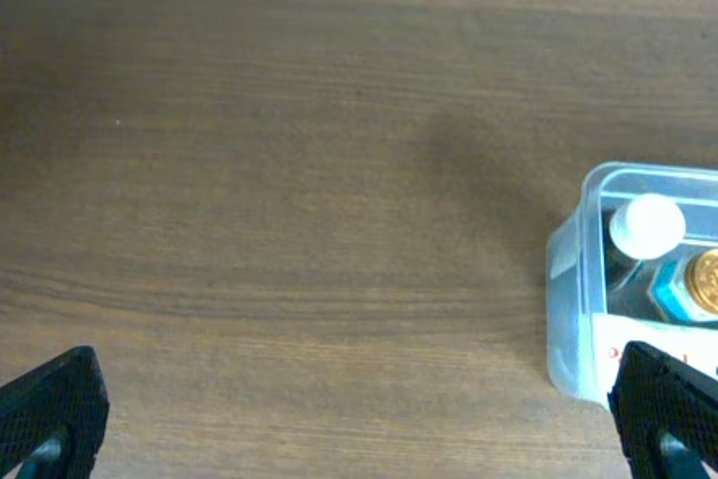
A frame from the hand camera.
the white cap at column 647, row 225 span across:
3.4 cm
